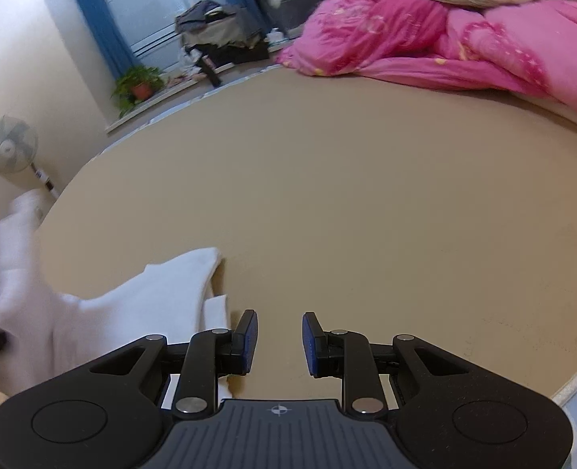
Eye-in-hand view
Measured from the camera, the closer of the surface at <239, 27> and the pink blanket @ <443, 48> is the pink blanket @ <443, 48>.
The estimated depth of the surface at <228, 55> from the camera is 1.695 metres.
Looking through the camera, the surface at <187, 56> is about 1.672 metres away.
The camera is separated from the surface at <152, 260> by 0.422 metres.
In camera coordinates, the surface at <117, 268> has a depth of 0.441 metres.
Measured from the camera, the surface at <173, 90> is 1.741 metres away.
